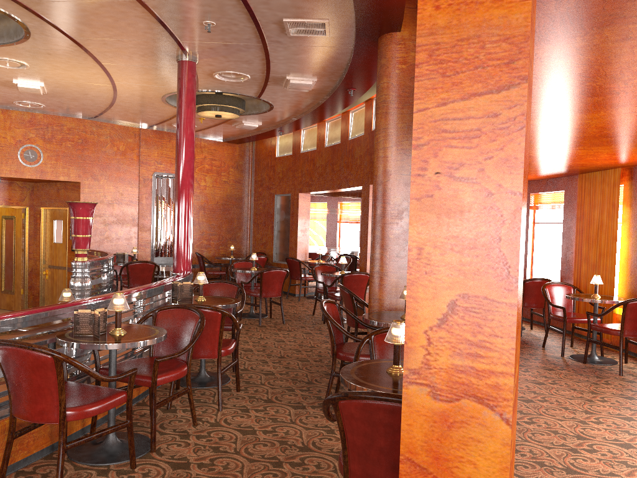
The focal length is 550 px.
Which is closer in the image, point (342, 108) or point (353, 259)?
point (342, 108)

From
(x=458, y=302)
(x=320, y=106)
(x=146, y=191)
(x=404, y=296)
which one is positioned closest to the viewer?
(x=458, y=302)

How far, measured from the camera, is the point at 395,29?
4826 millimetres

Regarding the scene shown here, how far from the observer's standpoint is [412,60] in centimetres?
488

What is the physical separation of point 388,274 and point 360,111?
14.7ft

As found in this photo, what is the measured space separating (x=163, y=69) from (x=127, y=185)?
14.1 ft

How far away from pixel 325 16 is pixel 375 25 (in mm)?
439

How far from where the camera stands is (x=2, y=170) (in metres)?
9.04

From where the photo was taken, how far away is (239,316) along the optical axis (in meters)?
8.35

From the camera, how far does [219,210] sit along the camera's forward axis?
11.9 metres

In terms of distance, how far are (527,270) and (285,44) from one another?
559 centimetres

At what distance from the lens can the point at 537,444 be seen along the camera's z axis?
3703mm

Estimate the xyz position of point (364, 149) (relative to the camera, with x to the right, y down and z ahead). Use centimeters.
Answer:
(70, -148, 844)

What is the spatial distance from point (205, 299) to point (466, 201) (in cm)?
392

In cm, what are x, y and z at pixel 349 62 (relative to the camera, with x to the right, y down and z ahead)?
(33, -196, 588)

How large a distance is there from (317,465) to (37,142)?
8255 mm

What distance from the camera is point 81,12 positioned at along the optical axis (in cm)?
481

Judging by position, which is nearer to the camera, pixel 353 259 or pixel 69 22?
pixel 69 22

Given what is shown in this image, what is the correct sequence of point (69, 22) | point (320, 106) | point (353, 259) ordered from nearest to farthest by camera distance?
1. point (69, 22)
2. point (320, 106)
3. point (353, 259)

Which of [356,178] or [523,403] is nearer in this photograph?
[523,403]

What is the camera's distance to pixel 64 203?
32.6ft

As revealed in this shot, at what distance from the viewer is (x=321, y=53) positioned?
226 inches

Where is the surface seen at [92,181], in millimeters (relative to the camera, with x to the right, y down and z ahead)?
(-4029, -1165, 9856)
